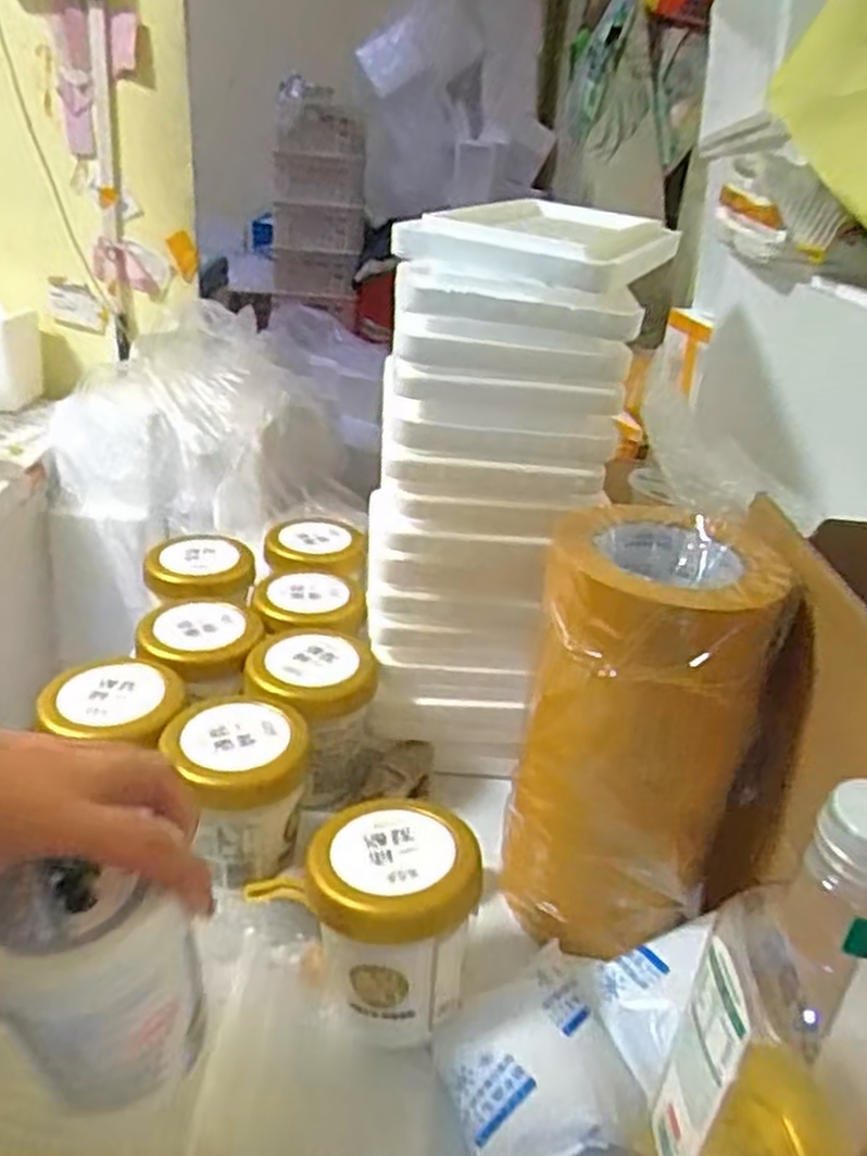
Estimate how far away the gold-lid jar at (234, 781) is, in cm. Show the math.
Opposite edges: (236, 696), (236, 889)
True size ≈ 12.2 cm
Size in the image = 889 - 696 = 193 px
Focal length ≈ 870 px
Depth = focal length · true size / size in the image = 870 · 12.2 / 193 = 55.0 cm
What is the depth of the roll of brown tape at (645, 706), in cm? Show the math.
Opposite edges: (683, 511), (597, 960)
True size ≈ 26.8 cm
Size in the image = √((683 - 597)² + (960 - 511)²) = 457 px
Depth = focal length · true size / size in the image = 870 · 26.8 / 457 = 51.0 cm
